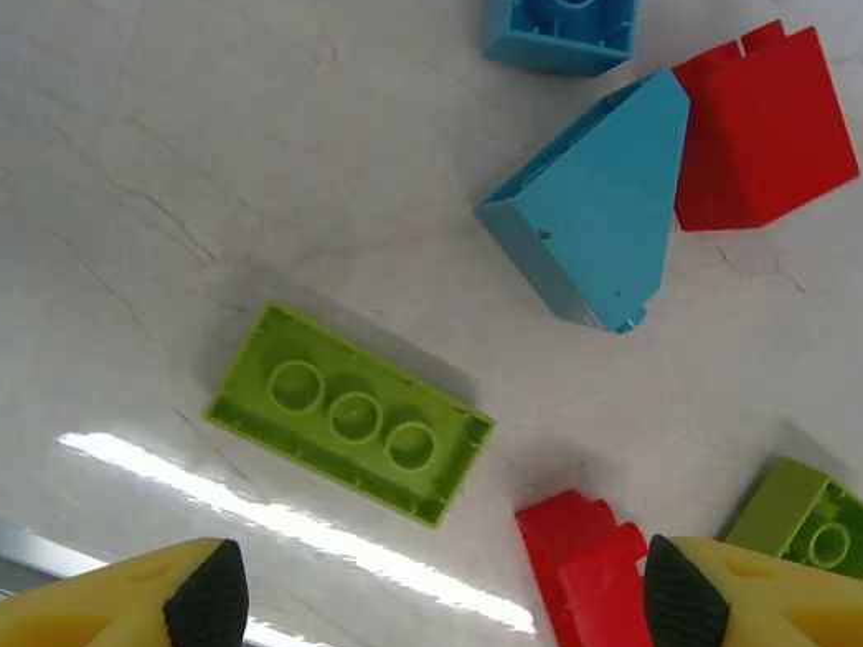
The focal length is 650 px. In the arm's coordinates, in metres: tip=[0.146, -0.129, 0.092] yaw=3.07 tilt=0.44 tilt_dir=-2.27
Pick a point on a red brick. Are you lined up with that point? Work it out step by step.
Red brick: pixel (598, 590)
Going straight down, the gripper lands at: (367, 444)
Gap right in the image ≈ 0.052 m
Gap up in the image ≈ -0.034 m
Image right, in the arm's axes = (cos(yaw), sin(yaw)) = (cos(3.07), sin(3.07)) = (-0.997, 0.072)
Image up, in the arm's axes = (-sin(yaw), cos(yaw)) = (-0.072, -0.997)
Move = gap right × image right + gap up × image up = 0.052 × (-0.997, 0.072) + (-0.034) × (-0.072, -0.997) = (-0.049, 0.038) m
New position = tip + move = (0.146, -0.129) + (-0.049, 0.038) = (0.097, -0.091) m
Length of the move = √((-0.049)² + 0.038²) = 0.062 m
Lined up (within 0.02 m)? 0.062 ≥ 0.02, so no
